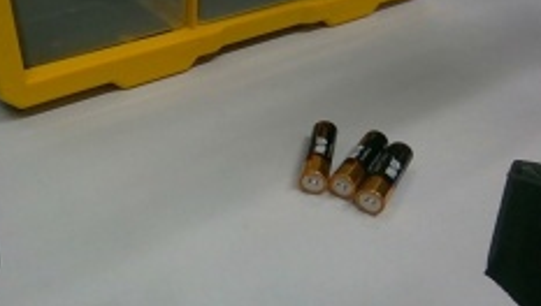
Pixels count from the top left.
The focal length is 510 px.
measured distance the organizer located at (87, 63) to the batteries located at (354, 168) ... 16.5cm
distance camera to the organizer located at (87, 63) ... 29.0cm
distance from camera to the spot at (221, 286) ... 20.7cm
